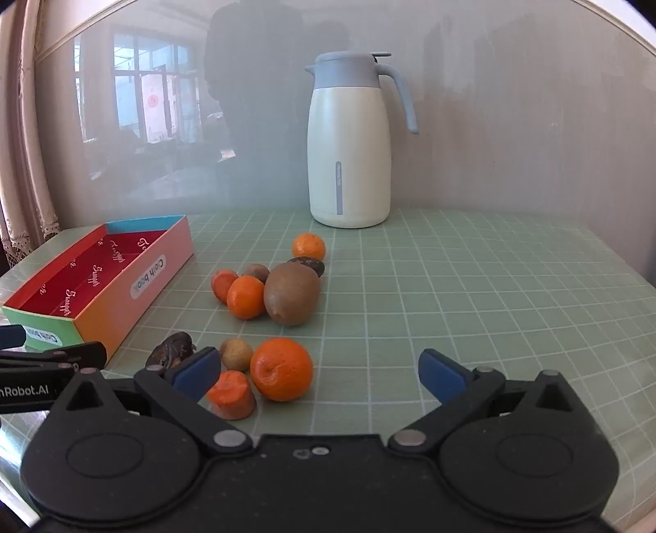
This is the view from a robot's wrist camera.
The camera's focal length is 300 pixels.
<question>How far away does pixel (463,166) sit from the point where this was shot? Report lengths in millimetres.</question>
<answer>Looks like 482 mm.</answer>
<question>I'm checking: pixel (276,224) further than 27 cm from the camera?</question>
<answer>yes</answer>
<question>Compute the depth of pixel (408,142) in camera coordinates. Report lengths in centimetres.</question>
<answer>Roughly 47.5 cm.</answer>
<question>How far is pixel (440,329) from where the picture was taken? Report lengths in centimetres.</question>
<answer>Pixel (440,329) sits about 24.6 cm away.</answer>
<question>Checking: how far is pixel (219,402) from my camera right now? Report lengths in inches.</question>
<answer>Somewhere near 6.6 in.</answer>
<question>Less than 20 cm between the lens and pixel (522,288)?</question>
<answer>no</answer>
